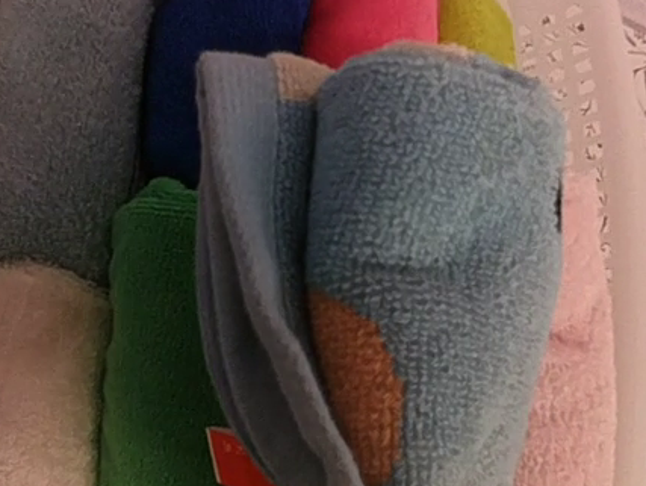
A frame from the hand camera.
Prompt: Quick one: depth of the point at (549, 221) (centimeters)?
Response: 8.0 centimeters

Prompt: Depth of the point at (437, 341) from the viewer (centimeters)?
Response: 6.9 centimeters

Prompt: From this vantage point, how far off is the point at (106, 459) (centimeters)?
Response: 12.9 centimeters

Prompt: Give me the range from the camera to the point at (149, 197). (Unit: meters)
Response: 0.140 meters

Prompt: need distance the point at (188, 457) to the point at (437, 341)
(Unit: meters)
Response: 0.088 meters

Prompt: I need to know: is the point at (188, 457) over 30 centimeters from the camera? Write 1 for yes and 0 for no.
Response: 0

